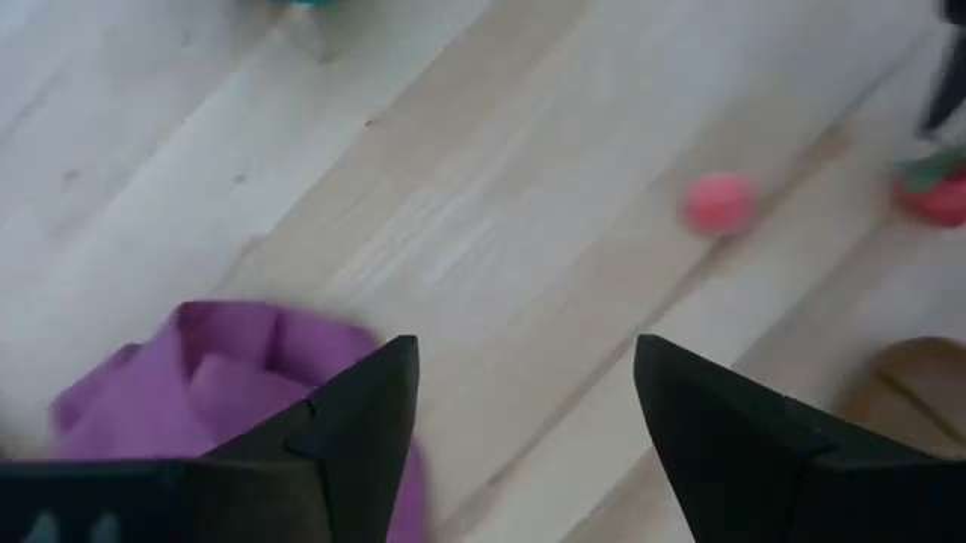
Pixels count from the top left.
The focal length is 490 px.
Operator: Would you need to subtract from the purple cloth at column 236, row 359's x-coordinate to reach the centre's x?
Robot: No
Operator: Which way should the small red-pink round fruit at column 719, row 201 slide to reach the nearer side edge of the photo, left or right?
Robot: Right
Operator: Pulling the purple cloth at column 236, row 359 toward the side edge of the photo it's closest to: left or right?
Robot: Left
